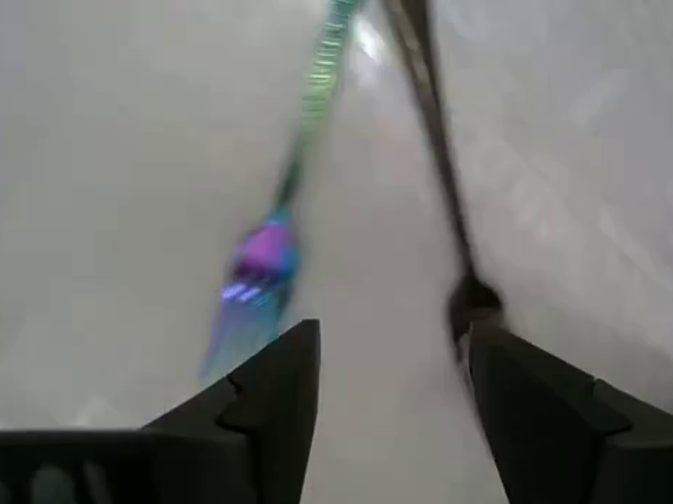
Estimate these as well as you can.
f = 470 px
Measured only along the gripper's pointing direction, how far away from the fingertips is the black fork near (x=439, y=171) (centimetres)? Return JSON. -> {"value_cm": 8.2}
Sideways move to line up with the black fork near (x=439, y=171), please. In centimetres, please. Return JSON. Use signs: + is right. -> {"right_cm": 2.2}
